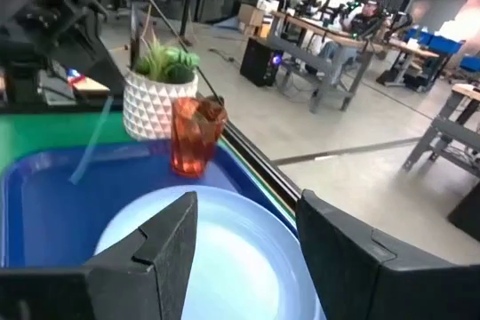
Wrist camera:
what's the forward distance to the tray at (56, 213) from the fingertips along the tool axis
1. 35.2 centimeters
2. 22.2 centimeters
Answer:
2
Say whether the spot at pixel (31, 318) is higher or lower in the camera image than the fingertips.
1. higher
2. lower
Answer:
2
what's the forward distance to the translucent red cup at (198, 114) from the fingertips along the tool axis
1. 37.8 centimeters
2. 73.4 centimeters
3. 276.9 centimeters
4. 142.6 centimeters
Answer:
1
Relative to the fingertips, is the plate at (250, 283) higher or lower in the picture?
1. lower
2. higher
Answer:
1
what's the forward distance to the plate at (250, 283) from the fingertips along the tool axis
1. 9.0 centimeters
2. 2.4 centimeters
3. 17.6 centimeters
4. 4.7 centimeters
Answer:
3
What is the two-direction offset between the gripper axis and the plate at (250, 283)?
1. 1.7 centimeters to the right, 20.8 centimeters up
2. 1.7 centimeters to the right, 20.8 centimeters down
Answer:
2
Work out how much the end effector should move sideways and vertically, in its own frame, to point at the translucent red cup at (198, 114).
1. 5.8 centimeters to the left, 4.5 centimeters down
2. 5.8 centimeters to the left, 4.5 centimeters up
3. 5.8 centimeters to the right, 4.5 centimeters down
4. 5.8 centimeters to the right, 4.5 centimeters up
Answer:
1
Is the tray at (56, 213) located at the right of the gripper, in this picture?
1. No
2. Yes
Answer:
1
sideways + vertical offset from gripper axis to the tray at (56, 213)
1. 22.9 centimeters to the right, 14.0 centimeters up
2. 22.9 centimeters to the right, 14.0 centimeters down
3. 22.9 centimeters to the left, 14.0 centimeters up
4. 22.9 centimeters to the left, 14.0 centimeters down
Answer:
4
